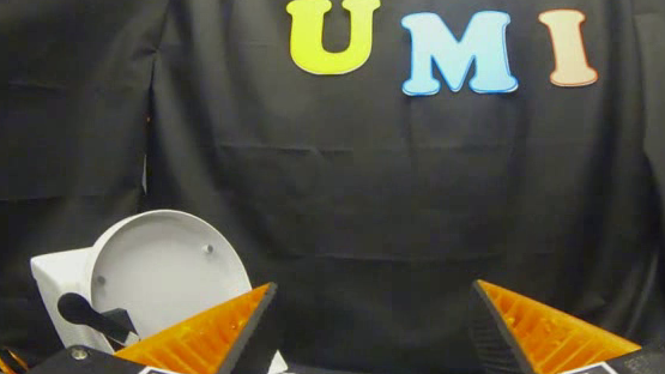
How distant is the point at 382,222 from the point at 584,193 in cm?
64.6

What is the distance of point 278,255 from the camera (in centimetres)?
129.4

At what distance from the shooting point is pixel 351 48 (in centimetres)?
117.8

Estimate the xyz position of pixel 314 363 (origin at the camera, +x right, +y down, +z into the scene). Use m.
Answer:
(-0.091, 0.778, 1.318)

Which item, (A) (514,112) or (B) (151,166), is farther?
(B) (151,166)

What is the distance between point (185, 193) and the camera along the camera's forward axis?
128.1cm

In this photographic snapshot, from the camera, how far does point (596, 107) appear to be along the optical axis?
3.207 ft

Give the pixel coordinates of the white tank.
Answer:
(54, 282)

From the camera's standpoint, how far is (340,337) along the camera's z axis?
1278mm

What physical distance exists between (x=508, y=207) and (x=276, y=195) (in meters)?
0.736

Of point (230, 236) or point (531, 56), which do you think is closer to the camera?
point (531, 56)

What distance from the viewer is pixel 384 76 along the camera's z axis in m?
1.161

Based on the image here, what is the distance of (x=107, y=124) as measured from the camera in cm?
114.9

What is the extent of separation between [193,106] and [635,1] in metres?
1.602

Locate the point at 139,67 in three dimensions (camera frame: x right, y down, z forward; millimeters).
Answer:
(-725, -454, 1227)

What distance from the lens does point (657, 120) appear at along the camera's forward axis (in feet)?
2.635

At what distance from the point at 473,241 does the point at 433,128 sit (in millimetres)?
425

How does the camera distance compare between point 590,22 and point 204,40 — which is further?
point 204,40
